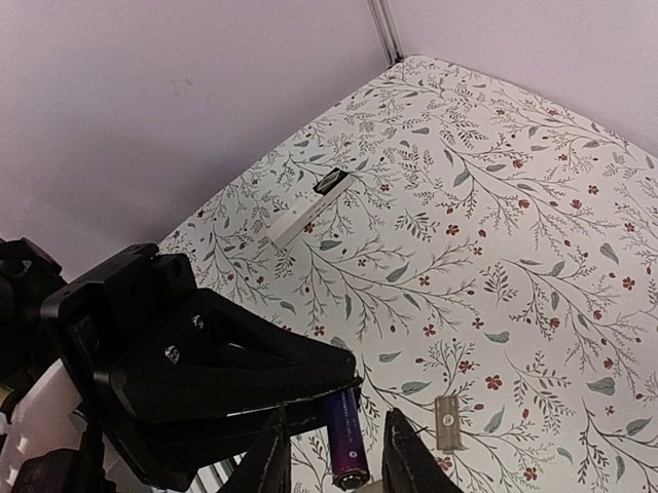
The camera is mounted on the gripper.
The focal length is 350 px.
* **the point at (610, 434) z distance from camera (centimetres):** 23
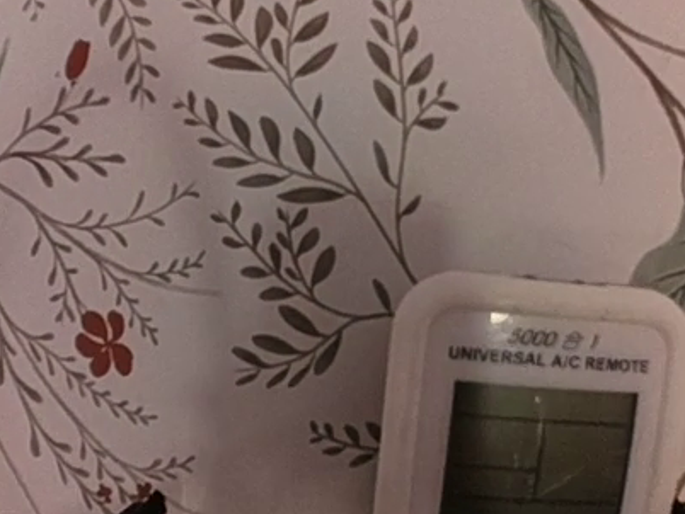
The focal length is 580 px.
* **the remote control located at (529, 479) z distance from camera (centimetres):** 8
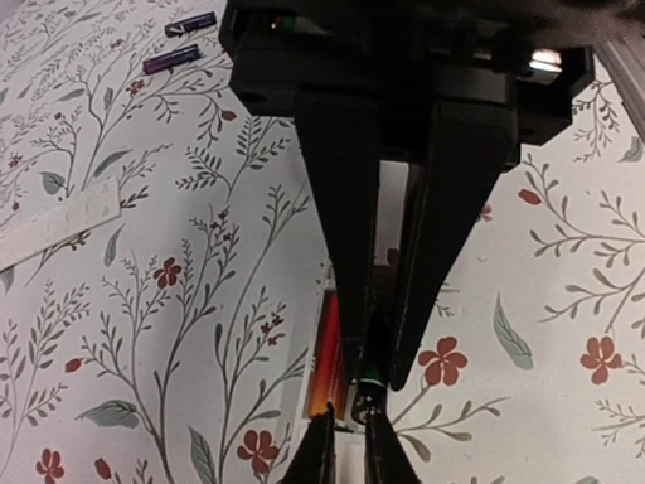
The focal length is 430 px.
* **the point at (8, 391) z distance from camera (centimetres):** 16
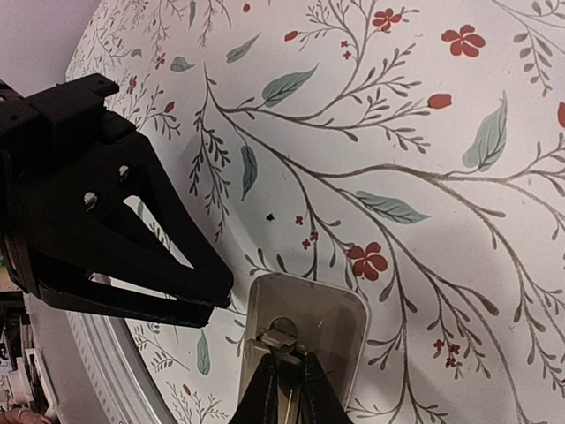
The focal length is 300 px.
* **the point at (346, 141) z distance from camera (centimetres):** 12
